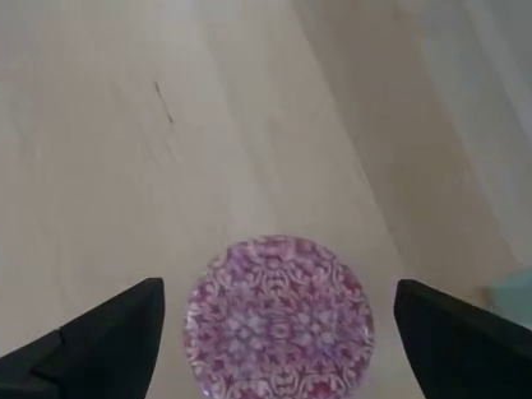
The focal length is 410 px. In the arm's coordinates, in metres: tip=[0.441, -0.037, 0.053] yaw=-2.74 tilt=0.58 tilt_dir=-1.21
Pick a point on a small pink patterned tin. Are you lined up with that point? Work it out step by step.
Small pink patterned tin: at (277, 328)
Spot straight below the gripper: (275, 300)
Offset right in the image ≈ 0.001 m
Offset up in the image ≈ -0.008 m
Image right, in the arm's axes = (cos(yaw), sin(yaw)) = (cos(-2.74), sin(-2.74)) = (-0.920, -0.391)
Image up, in the arm's axes = (-sin(yaw), cos(yaw)) = (0.391, -0.920)
Move = offset right * image right + offset up * image up = 0.001 * (-0.920, -0.391) + (-0.008) * (0.391, -0.920) = (-0.004, 0.007) m
New position = tip + move = (0.441, -0.037) + (-0.004, 0.007) = (0.437, -0.030) m
Distance to move = sqrt((-0.004)^2 + 0.007^2) = 0.008 m
Lined up (within 0.02 m)? 0.008 < 0.02, so yes
